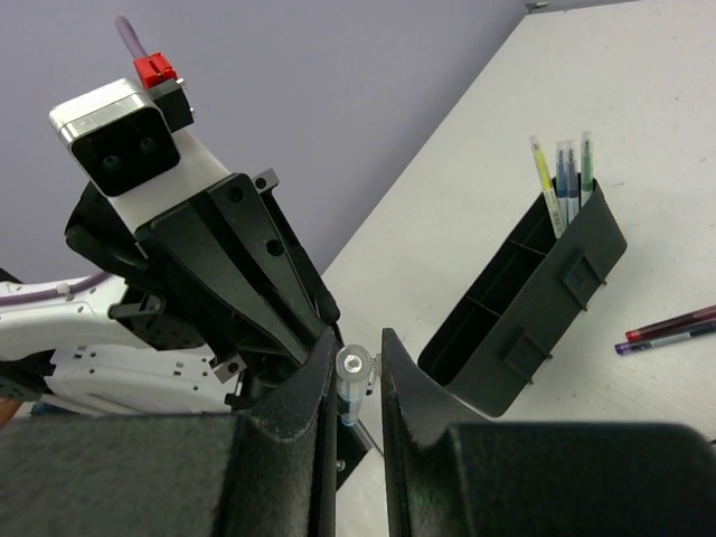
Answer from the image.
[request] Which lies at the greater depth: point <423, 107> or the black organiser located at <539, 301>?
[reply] Point <423, 107>.
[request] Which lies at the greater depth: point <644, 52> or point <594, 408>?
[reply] Point <644, 52>.
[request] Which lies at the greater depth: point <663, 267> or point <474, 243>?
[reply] Point <474, 243>.
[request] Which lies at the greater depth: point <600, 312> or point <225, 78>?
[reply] Point <225, 78>.
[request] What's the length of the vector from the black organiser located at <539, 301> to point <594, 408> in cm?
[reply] 11 cm.
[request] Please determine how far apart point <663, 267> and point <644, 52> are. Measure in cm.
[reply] 33 cm.
